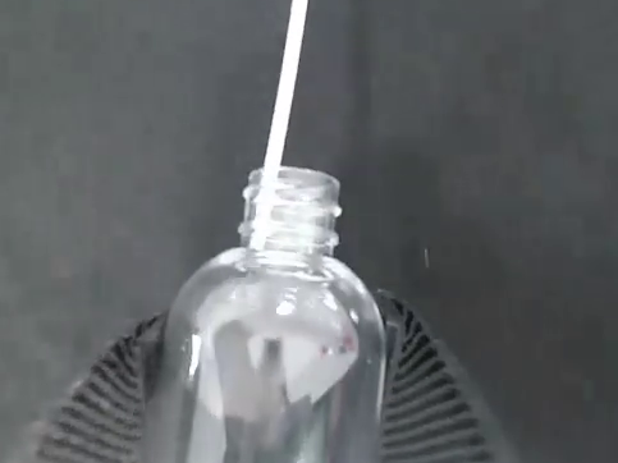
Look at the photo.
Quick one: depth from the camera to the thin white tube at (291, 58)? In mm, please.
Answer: The thin white tube at (291, 58) sits about 136 millimeters away.
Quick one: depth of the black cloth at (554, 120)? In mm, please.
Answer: The black cloth at (554, 120) sits about 131 millimeters away.
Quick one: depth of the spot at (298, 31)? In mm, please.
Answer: The spot at (298, 31) sits about 135 millimeters away.
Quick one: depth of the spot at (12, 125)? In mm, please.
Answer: The spot at (12, 125) sits about 143 millimeters away.
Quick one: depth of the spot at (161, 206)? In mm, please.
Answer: The spot at (161, 206) sits about 139 millimeters away.
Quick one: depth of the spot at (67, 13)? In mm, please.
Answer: The spot at (67, 13) sits about 141 millimeters away.
